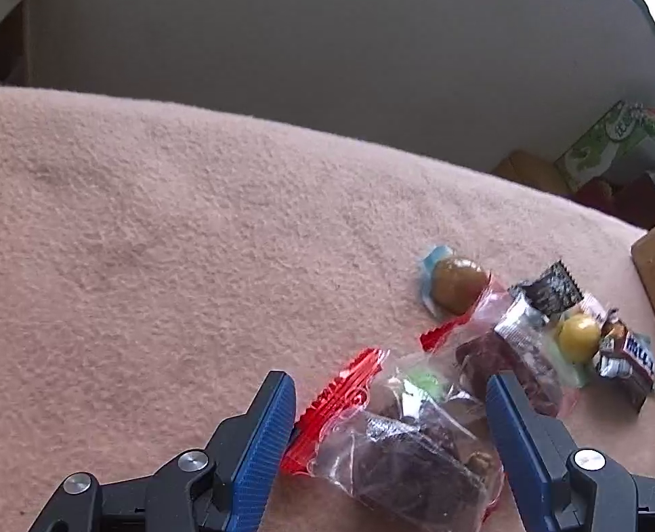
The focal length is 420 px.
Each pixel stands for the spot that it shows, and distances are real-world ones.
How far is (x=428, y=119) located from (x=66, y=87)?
672mm

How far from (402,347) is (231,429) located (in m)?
0.09

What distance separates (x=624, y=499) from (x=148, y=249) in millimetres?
157

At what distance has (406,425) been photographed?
12.1cm

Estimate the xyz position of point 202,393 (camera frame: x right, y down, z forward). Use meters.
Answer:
(-0.041, 0.040, 0.126)

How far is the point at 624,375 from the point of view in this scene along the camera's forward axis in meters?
0.18

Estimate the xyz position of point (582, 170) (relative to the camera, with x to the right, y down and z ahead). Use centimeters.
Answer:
(58.5, -22.8, 81.9)

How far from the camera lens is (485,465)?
0.12 metres

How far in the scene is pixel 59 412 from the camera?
103 millimetres

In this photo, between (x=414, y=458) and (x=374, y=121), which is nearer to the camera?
(x=414, y=458)

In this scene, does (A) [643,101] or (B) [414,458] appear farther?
(A) [643,101]

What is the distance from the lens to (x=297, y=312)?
15.4 centimetres

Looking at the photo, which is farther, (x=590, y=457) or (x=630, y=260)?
(x=630, y=260)

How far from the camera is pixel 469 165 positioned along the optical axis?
2.914 ft

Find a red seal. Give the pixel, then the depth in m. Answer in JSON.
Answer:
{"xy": [341, 402], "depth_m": 0.129}

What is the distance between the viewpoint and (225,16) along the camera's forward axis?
0.52 metres

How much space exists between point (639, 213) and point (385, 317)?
83.2 centimetres

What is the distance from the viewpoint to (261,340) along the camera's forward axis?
143 mm
